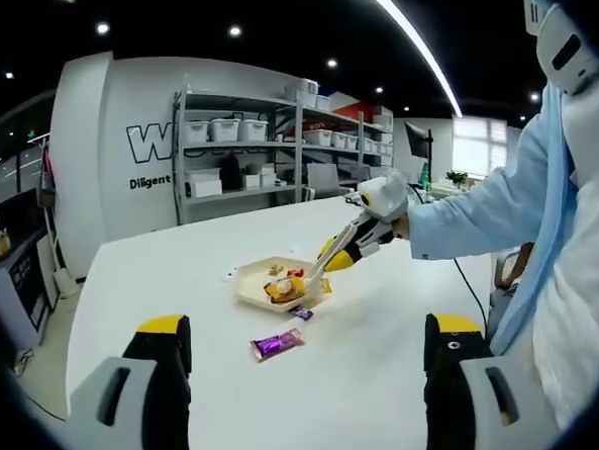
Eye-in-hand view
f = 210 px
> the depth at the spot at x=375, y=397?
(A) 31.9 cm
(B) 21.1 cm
(B)
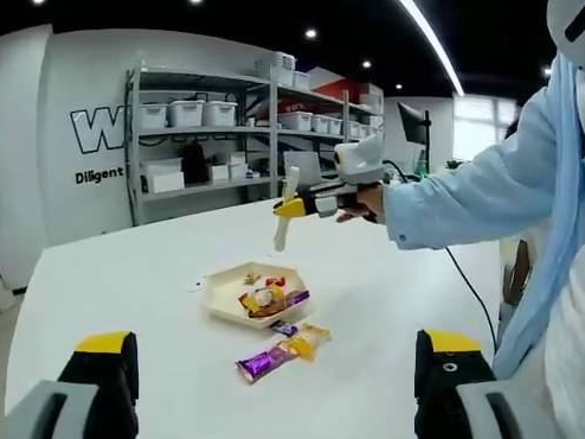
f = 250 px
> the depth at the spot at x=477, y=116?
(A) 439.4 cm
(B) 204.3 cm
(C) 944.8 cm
(A)
